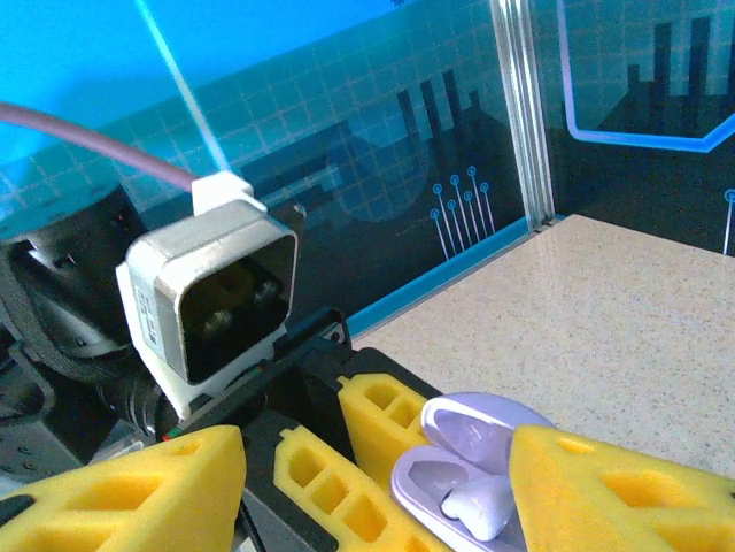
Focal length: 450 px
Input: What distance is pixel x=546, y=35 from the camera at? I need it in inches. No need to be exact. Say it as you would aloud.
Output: Twenty-seven inches.
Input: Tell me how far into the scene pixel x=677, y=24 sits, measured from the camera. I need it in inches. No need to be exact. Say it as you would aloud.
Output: Twenty-one inches.
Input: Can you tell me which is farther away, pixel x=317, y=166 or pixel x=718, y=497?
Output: Pixel x=317, y=166.
